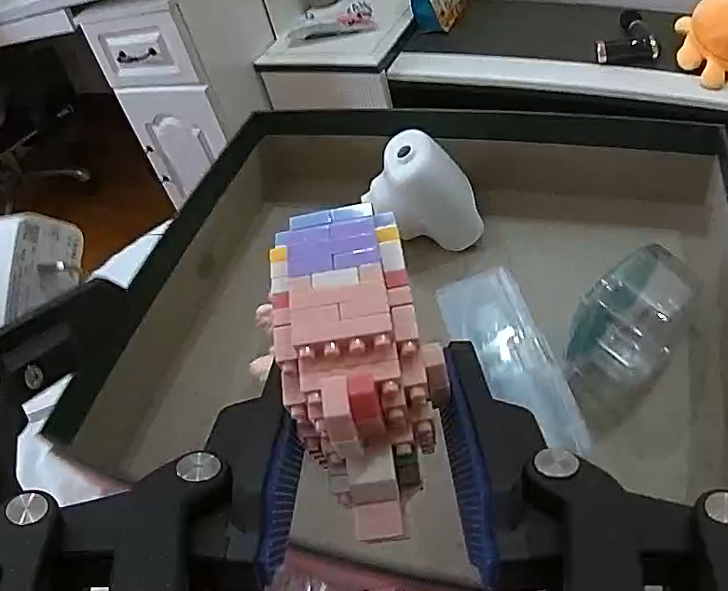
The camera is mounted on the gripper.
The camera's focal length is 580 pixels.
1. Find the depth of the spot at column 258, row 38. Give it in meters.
1.131
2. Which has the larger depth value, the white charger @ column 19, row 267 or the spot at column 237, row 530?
white charger @ column 19, row 267
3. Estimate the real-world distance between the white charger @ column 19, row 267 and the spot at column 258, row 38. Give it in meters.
1.141
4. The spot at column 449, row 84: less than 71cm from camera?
No
